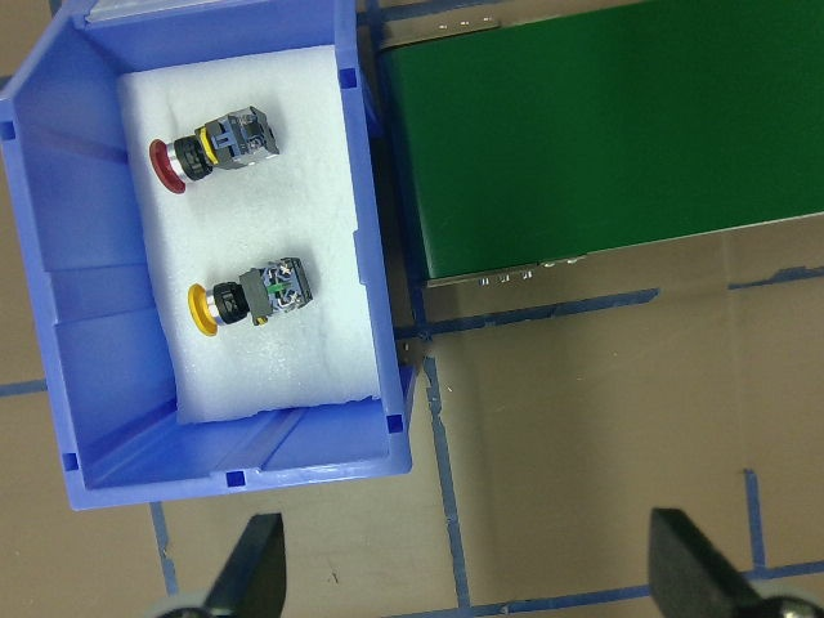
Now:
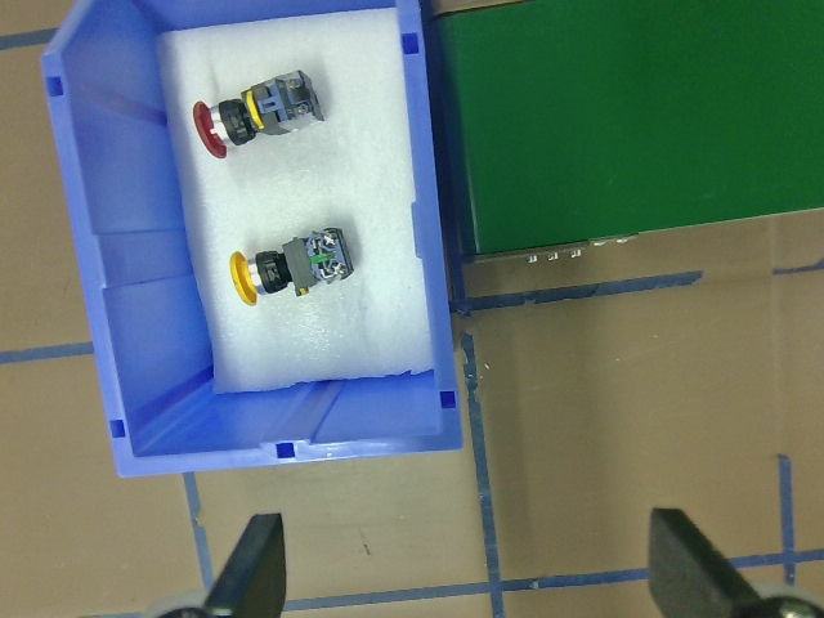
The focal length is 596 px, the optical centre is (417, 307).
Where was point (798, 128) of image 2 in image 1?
[736, 146]
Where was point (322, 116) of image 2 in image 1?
[277, 149]
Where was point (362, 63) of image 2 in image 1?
[314, 98]
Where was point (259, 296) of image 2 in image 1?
[219, 327]
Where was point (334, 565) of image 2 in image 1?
[304, 595]
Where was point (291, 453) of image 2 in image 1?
[242, 482]
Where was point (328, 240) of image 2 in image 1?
[284, 269]
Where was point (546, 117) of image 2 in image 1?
[489, 144]
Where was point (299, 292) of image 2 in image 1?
[256, 322]
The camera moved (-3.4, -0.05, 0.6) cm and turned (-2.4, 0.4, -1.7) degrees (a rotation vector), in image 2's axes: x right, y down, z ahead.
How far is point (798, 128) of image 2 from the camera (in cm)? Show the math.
Match in image 1: (736, 146)
Lens distortion: small
With the camera's turn undone = (736, 146) rotated by (2.4, -0.4, 1.7) degrees = (739, 129)
Parallax in x = 739 − 798 = -59 px
Pixels from centre = 739 − 417 = 322 px
Depth = (focal length × move right − pixels from centre × move ahead) / parallax = (596 × (-3.4) − 322 × 0.6) / (-59) = (-2026.4 − 193.2) / (-59) = -2219.6 / (-59) = 37.6 cm
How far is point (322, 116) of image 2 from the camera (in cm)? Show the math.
Match in image 1: (277, 149)
Lens distortion: small
With the camera's turn undone = (277, 149) rotated by (2.4, -0.4, 1.7) degrees = (276, 117)
Parallax in x = 276 − 322 = -46 px
Pixels from centre = 276 − 417 = -141 px
Depth = (focal length × move right − pixels from centre × move ahead) / parallax = (596 × (-3.4) − (-141) × 0.6) / (-46) = (-2026.4 − (-84.6)) / (-46) = -1941.8 / (-46) = 42.2 cm
